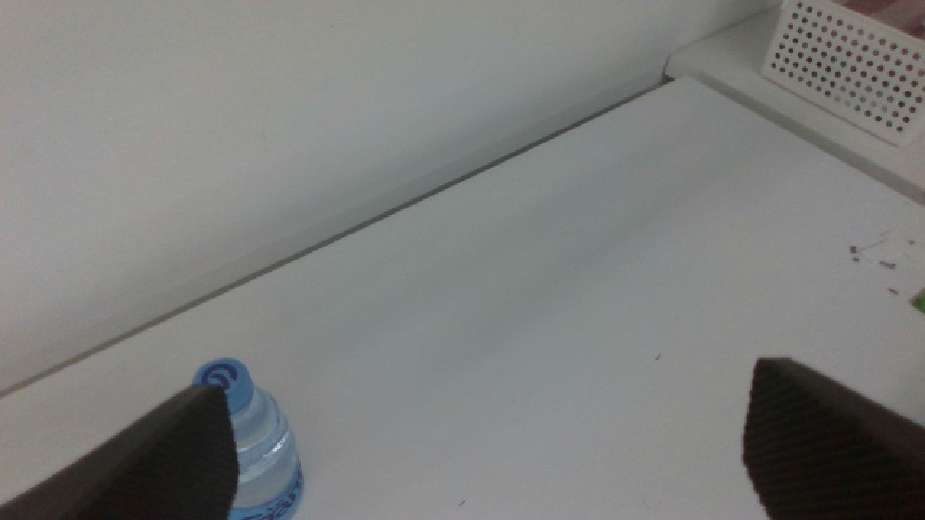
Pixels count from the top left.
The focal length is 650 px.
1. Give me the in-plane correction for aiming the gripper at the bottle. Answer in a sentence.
Along its own axes, the gripper should go toward the bottle by 13.7 centimetres left and 23.9 centimetres down.
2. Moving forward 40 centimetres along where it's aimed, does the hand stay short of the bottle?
No.
